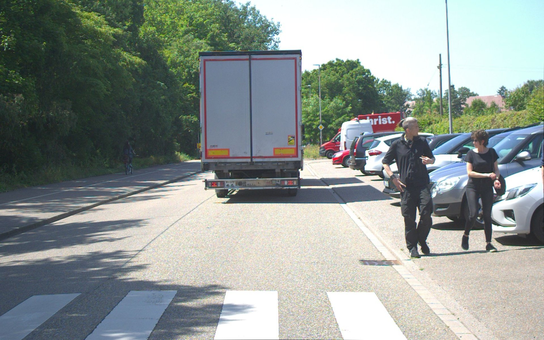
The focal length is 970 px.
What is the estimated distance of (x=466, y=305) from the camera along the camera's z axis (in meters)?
9.28

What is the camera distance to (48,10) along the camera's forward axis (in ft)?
130

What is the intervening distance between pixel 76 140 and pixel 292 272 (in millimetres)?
40267

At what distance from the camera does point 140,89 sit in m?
60.4

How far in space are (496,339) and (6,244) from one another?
36.7 ft

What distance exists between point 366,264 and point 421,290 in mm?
2419

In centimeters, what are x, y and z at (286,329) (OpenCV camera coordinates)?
(13, 135, 811)

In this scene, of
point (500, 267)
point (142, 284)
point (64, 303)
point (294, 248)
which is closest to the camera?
point (64, 303)

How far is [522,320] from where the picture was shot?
27.2 ft

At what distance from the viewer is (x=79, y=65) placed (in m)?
40.9

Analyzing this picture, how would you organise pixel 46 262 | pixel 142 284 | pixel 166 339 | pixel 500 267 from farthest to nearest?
pixel 46 262 > pixel 500 267 > pixel 142 284 > pixel 166 339

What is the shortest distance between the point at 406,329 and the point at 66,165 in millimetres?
37018

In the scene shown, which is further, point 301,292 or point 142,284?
point 142,284

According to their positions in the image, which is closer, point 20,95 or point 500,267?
point 500,267

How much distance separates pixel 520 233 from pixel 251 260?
368 cm

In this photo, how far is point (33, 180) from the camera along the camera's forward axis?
38.6 m

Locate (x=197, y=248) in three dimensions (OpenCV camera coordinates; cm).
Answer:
(-107, 120, 1426)

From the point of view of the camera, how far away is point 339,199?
2535 centimetres

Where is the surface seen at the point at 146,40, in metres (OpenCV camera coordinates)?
(-9.21, -9.28, 72.23)

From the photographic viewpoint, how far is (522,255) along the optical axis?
12.3 meters

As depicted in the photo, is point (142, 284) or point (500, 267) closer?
point (142, 284)

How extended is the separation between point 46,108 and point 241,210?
23418mm

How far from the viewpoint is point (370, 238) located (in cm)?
1567
